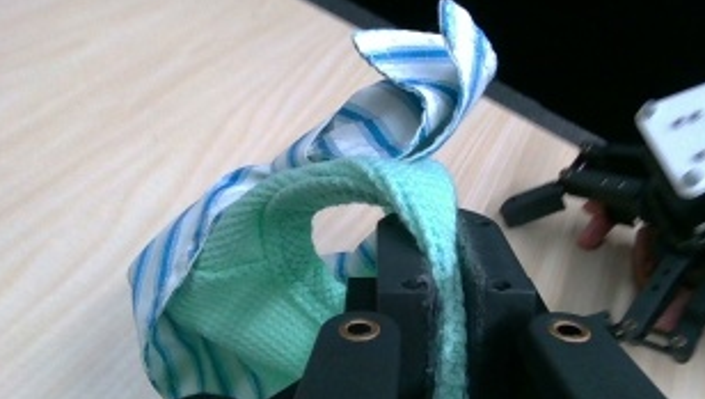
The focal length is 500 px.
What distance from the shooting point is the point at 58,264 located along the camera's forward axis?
246mm

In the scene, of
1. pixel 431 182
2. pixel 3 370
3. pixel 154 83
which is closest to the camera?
pixel 431 182

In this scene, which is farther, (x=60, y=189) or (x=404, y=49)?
(x=60, y=189)

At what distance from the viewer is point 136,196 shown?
282 millimetres

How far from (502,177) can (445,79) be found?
24.8cm

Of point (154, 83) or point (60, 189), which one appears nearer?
point (60, 189)

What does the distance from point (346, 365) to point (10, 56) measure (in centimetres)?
35.9

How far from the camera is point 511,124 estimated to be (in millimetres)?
405

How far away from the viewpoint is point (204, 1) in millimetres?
418

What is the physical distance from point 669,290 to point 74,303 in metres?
0.287

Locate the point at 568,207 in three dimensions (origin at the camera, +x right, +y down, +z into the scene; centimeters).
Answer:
(15.9, 0.6, 35.5)

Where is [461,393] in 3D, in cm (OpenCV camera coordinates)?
(1.8, 3.2, 8.0)

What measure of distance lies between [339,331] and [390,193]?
0.120 ft

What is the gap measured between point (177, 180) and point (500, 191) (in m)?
0.214

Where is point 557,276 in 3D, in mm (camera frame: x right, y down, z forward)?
(133, 50, 311)

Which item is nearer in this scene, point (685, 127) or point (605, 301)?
point (685, 127)

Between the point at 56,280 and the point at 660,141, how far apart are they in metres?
0.293

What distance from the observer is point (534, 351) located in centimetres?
6.6

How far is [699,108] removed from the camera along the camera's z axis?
8.71 inches

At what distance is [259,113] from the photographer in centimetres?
34.8

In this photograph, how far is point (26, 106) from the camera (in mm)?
305

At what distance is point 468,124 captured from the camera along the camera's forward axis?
393mm

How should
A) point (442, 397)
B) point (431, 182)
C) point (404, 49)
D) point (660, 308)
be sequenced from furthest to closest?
point (660, 308)
point (404, 49)
point (431, 182)
point (442, 397)
